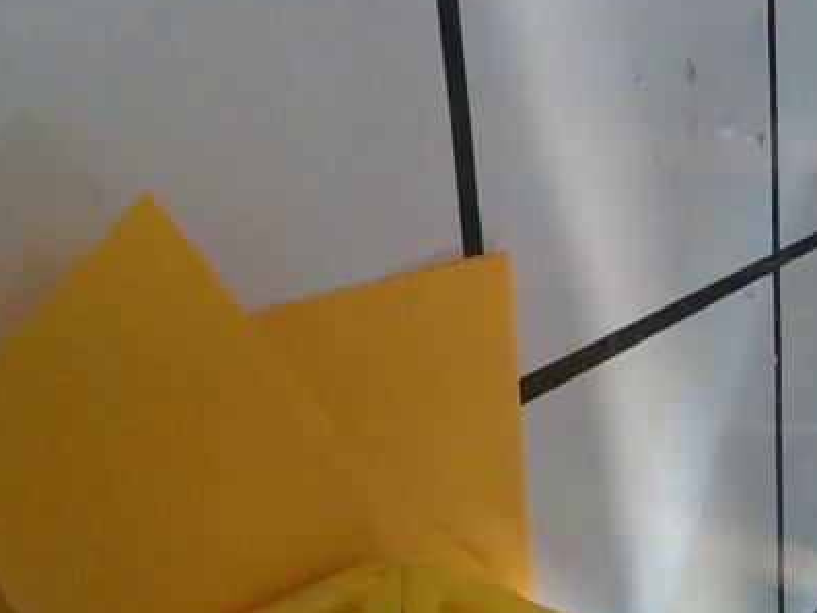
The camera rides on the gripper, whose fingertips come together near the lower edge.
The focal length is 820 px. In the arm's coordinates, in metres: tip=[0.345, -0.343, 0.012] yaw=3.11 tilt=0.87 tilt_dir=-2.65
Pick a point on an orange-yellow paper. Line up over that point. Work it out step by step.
Orange-yellow paper: at (134, 467)
Going straight down, the gripper lands at: (371, 596)
Gap right in the image ≈ -0.032 m
Gap up in the image ≈ 0.023 m
Image right, in the arm's axes = (cos(yaw), sin(yaw)) = (cos(3.11), sin(3.11)) = (-1.000, 0.032)
Image up, in the arm's axes = (-sin(yaw), cos(yaw)) = (-0.032, -1.000)
Move = gap right × image right + gap up × image up = -0.032 × (-1.000, 0.032) + 0.023 × (-0.032, -1.000) = (0.031, -0.024) m
Goal = tip + move = (0.345, -0.343) + (0.031, -0.024) = (0.376, -0.367) m
Length of the move = √(0.031² + (-0.024)²) = 0.039 m
Lined up already (within 0.02 m)? 0.039 ≥ 0.02, so no
